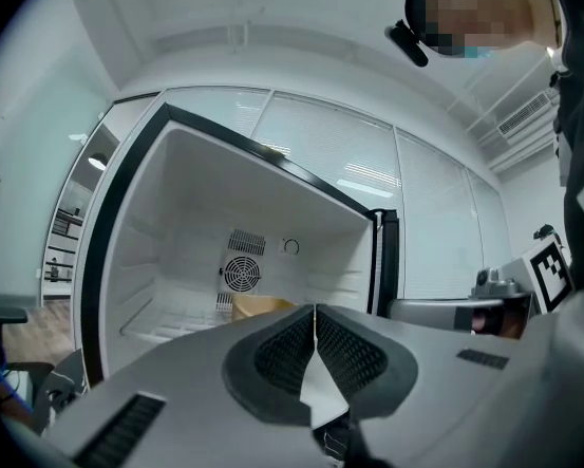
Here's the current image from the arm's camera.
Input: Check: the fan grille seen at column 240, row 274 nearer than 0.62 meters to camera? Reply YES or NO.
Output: YES
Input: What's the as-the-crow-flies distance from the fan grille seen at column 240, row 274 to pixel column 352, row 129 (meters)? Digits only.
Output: 1.256
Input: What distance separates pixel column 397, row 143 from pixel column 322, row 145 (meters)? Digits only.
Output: 0.708
